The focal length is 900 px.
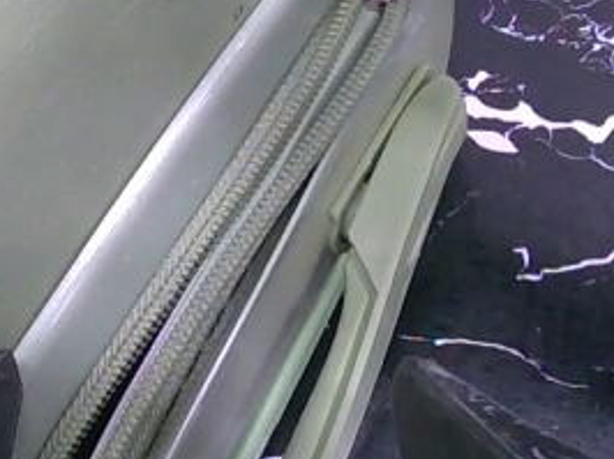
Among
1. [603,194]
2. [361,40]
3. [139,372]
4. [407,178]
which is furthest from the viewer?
[603,194]

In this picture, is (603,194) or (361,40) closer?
(361,40)

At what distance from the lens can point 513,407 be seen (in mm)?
263

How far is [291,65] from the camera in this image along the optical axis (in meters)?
0.172

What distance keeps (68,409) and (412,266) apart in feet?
0.296

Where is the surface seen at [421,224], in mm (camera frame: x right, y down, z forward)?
(26, -1, 211)

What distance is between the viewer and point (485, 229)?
0.285 m

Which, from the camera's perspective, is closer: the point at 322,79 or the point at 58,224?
the point at 58,224

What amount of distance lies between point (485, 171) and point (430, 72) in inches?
3.13

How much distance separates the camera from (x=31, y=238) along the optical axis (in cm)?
13.5

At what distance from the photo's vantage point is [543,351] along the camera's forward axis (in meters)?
0.268

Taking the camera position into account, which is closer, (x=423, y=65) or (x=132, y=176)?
(x=132, y=176)

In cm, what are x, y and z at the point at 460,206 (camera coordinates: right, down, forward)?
(4.7, -0.7, 28.9)

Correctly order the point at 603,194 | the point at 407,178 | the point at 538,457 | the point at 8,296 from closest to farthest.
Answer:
1. the point at 538,457
2. the point at 8,296
3. the point at 407,178
4. the point at 603,194

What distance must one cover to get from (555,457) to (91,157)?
8.1cm

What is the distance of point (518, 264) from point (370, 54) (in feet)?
0.375

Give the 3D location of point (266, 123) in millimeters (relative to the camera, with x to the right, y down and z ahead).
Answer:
(-8, -20, 171)

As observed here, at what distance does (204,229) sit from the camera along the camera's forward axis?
166 millimetres

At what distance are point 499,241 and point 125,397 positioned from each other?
0.155 meters

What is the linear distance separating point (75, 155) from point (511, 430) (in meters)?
0.074

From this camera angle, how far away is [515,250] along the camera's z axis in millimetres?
281

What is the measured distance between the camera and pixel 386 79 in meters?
0.200

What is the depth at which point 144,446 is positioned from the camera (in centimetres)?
16.7
